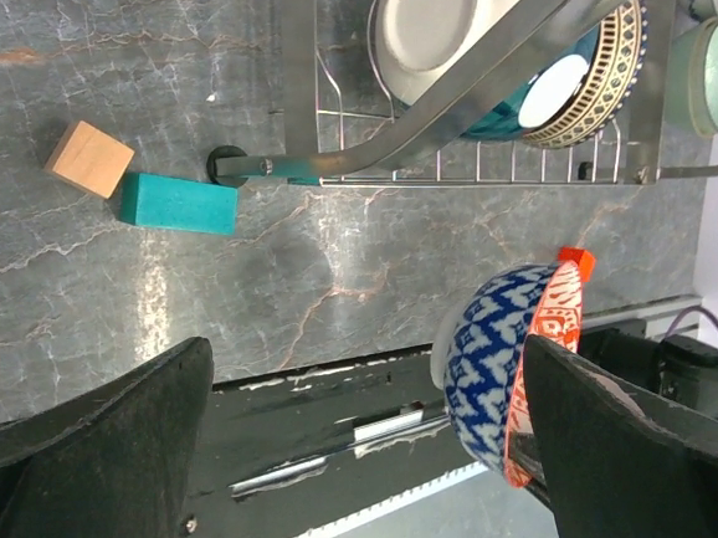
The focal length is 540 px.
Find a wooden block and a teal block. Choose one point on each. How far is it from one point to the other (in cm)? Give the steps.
Wooden block: pixel (91, 157), depth ≈ 23.0 cm
Teal block: pixel (168, 203), depth ≈ 25.5 cm
Offset across the image ≈ 3.0 cm
Depth offset = 25.5 − 23.0 = 2.5 cm
Straight-line distance = √(offset across the image² + depth offset²) = √(3.0² + 2.5²) = 3.9 cm
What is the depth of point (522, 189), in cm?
47.4
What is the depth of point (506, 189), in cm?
45.8
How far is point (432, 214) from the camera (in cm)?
40.6
